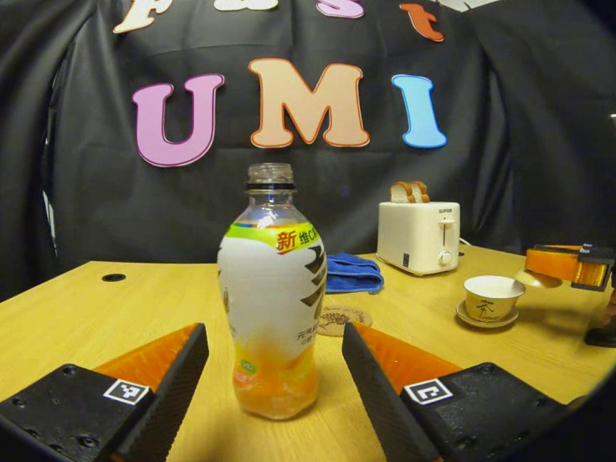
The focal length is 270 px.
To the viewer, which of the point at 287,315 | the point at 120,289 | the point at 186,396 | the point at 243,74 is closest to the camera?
the point at 186,396

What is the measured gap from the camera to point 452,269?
0.537 m

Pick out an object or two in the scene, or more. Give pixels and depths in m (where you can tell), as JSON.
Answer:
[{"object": "cream saucer", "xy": [481, 324], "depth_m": 0.267}, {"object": "table", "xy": [17, 338]}, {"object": "water bottle", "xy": [271, 296]}]

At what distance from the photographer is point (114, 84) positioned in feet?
1.706

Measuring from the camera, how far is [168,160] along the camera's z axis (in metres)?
0.622

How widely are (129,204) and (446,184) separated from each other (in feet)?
3.199

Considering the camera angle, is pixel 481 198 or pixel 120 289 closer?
pixel 120 289

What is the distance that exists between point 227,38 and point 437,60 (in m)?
0.763

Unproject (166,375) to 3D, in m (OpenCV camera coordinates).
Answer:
(-0.056, 0.071, 0.086)

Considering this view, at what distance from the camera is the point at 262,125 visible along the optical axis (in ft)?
2.149

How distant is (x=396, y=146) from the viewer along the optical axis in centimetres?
75.3

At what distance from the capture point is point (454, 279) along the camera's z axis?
0.481m

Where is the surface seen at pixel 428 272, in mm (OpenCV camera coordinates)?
(240, 96, 492)

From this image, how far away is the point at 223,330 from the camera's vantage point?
33.2 cm

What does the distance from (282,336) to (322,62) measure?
817 millimetres

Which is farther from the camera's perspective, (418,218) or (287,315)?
(418,218)

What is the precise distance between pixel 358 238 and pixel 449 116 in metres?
0.588

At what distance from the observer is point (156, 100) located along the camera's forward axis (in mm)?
579
